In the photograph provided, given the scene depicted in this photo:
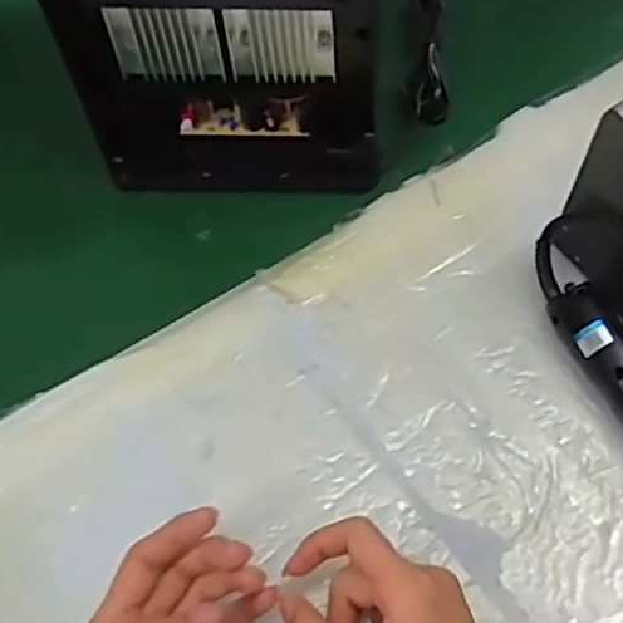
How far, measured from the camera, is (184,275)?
1.887ft

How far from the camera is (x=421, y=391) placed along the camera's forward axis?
482 mm

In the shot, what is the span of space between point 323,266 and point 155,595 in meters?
0.221

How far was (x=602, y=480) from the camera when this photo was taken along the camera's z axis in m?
0.453

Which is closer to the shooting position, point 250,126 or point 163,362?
point 163,362

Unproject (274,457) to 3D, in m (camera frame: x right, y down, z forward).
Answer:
(-0.020, 0.083, 0.469)

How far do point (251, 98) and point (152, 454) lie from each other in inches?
10.13

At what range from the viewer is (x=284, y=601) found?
39.9 centimetres

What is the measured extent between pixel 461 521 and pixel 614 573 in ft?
0.286

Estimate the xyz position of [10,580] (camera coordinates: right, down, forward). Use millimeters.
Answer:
(-155, 139, 447)

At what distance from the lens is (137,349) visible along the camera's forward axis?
0.498 metres

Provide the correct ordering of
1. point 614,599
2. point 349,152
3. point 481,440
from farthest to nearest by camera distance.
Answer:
point 349,152
point 481,440
point 614,599

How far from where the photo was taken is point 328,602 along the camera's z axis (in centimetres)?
40.2

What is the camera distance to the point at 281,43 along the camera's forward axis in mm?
496

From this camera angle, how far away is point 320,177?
564 mm

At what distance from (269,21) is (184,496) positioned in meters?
0.288

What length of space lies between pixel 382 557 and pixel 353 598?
0.035 meters

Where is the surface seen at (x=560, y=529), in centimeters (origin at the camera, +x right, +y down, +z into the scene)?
(14.1, 12.2, 44.3)

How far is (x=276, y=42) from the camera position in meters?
0.495

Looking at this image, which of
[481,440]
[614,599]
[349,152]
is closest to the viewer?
[614,599]

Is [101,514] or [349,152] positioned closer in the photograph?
[101,514]

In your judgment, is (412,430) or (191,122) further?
(191,122)

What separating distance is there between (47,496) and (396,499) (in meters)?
0.192
